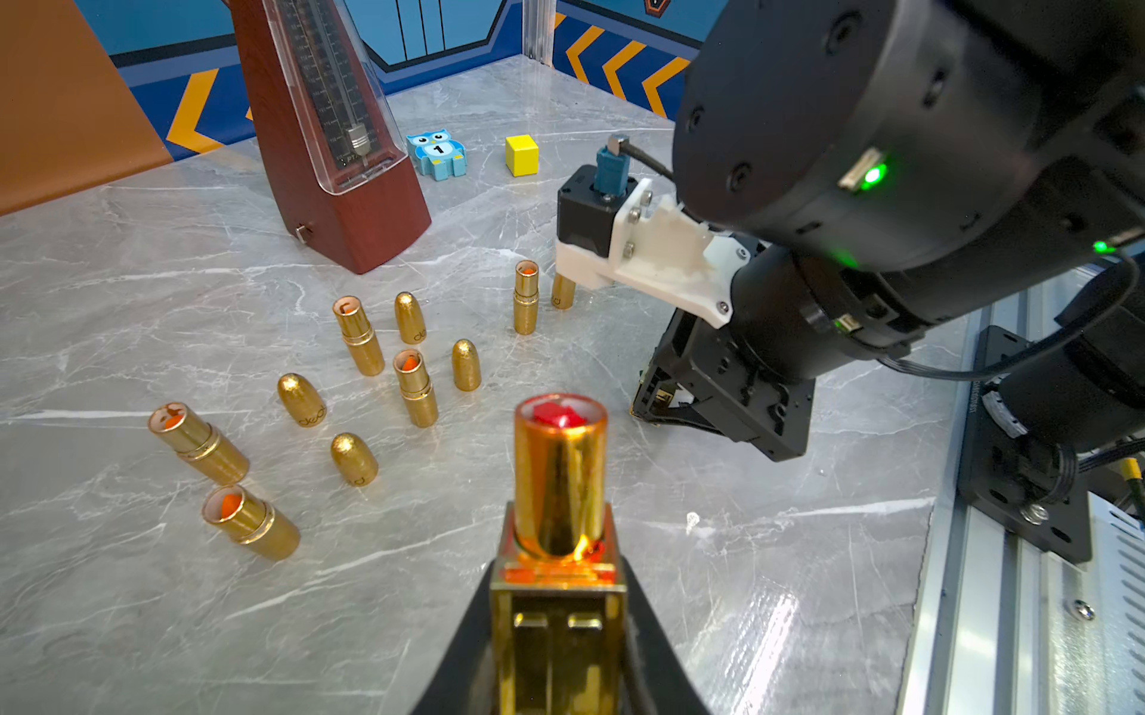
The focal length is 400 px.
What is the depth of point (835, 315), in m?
0.15
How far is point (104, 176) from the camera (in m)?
0.41
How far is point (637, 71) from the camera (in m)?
0.67
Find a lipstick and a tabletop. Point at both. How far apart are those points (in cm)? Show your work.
Lipstick: at (560, 483), depth ≈ 6.7 cm
Tabletop: at (774, 557), depth ≈ 23.9 cm
Gap in the image plane ≈ 16.0 cm
Depth gap = 23.9 - 6.7 = 17.2 cm
Straight-line distance = √(gap in the image plane² + depth gap²) = √(16.0² + 17.2²) = 23.5 cm
